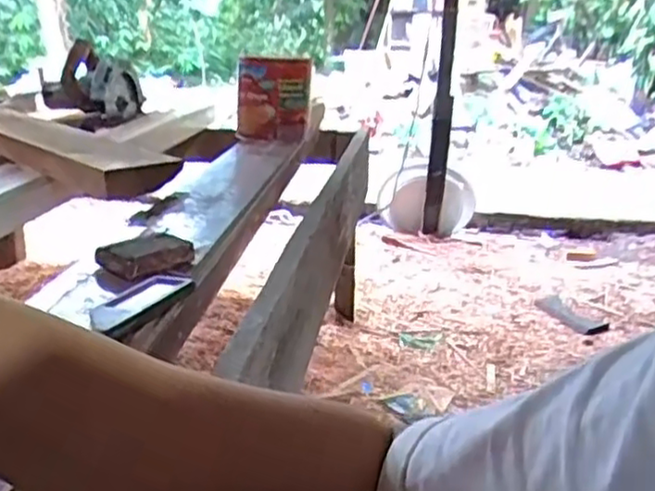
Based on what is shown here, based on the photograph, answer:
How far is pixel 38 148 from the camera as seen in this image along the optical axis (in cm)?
104.8

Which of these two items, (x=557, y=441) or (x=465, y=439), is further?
(x=465, y=439)

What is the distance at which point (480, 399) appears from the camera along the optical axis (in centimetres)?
153.3

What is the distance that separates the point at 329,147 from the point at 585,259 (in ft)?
3.875

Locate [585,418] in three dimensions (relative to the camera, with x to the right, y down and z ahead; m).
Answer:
(0.097, 0.065, 0.262)

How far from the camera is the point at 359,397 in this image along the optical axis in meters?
1.452

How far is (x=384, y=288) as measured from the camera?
2.087 m

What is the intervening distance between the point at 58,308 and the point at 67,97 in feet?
3.935

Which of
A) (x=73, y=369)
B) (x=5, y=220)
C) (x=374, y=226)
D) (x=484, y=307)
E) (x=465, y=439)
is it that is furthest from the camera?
(x=374, y=226)

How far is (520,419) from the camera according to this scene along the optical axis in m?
0.288

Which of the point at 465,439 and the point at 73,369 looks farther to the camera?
the point at 465,439

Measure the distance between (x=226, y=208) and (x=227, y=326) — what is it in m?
0.714

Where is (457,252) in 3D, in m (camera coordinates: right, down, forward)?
(0.436, 0.023, 2.333)

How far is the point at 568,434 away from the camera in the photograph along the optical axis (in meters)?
0.263

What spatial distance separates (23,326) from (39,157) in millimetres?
898

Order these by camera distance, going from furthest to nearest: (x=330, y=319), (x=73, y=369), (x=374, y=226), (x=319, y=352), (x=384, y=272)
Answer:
1. (x=374, y=226)
2. (x=384, y=272)
3. (x=330, y=319)
4. (x=319, y=352)
5. (x=73, y=369)

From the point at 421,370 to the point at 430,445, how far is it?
1314 mm

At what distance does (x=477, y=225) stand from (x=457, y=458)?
7.572 feet

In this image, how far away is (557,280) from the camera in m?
2.106

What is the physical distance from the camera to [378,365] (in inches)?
63.43

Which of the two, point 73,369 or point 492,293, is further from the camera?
point 492,293

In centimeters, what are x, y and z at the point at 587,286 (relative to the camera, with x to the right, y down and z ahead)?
(77.7, 12.3, 208.5)

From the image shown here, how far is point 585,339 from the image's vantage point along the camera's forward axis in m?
1.770
